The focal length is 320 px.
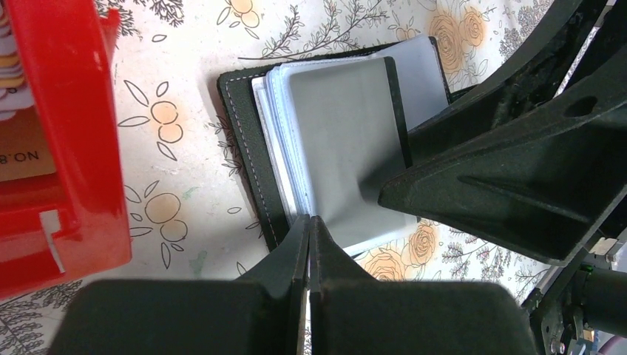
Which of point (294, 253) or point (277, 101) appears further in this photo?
point (277, 101)

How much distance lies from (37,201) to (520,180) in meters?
0.159

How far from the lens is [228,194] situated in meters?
0.136

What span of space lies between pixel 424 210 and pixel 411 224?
0.030 m

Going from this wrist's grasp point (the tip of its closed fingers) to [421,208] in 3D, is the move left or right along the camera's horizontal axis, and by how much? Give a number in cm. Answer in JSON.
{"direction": "right", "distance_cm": 5.1}

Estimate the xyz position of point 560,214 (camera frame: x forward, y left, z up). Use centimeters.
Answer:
(13.2, -10.3, -1.4)

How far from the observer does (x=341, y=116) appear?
14.6cm

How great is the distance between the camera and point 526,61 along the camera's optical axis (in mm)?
143

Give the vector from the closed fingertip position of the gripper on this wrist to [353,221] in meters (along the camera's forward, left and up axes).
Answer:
(0.008, -0.021, -0.001)

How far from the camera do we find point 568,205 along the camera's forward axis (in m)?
0.124

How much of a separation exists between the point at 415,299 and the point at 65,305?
0.122 metres

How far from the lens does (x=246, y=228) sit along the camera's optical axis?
14.0cm

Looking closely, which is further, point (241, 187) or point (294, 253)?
point (241, 187)

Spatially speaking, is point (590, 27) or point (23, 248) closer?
point (23, 248)

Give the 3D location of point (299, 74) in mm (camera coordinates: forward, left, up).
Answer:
(137, 7, 46)

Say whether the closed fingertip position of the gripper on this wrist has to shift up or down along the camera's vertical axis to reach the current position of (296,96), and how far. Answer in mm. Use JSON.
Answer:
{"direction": "up", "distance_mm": 55}

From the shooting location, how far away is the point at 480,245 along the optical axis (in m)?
0.246

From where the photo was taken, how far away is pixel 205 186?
0.428 ft

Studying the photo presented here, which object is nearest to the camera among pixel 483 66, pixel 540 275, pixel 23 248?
pixel 23 248

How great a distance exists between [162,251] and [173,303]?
10.1cm

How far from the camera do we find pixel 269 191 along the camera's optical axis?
5.43 inches

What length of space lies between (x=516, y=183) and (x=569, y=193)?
2.1 centimetres

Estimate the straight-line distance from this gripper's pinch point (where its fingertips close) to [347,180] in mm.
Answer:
26

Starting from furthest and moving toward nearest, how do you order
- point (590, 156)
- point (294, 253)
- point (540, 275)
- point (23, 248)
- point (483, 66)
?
point (540, 275)
point (483, 66)
point (590, 156)
point (294, 253)
point (23, 248)

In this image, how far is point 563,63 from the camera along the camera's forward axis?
0.464 feet

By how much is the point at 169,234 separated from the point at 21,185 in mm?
47

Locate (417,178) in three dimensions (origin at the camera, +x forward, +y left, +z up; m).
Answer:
(0.137, -0.044, 0.001)
